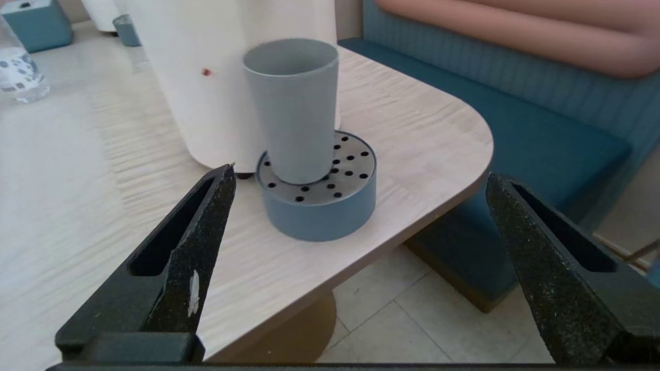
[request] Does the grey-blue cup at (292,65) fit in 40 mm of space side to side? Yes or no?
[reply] No
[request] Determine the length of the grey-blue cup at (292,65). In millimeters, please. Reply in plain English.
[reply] My estimate is 127 mm.
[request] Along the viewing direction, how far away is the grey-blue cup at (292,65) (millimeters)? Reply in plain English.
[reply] Its depth is about 297 mm.
